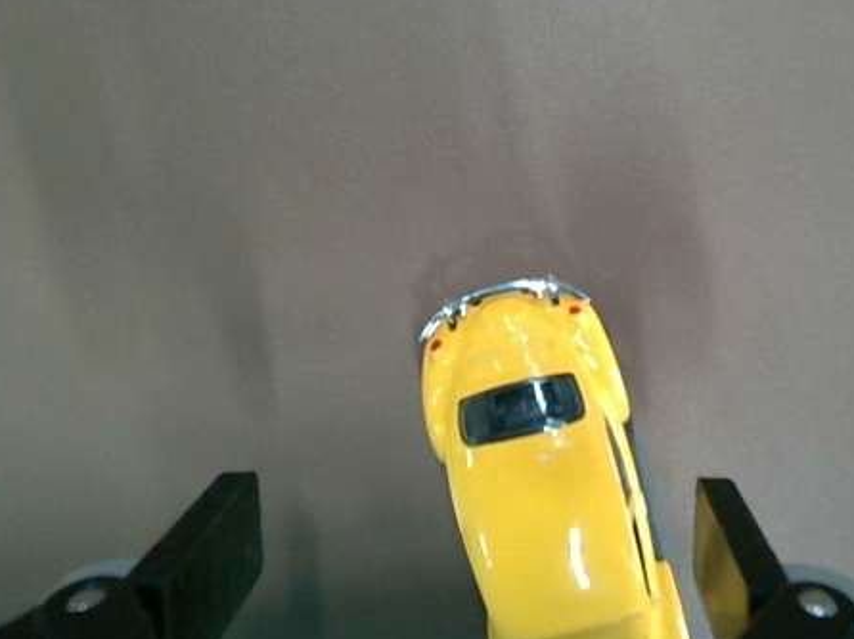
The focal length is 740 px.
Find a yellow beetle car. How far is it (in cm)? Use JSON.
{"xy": [525, 408], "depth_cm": 15.6}
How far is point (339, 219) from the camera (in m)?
0.181
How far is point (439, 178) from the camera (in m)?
0.181
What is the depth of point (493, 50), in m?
0.178
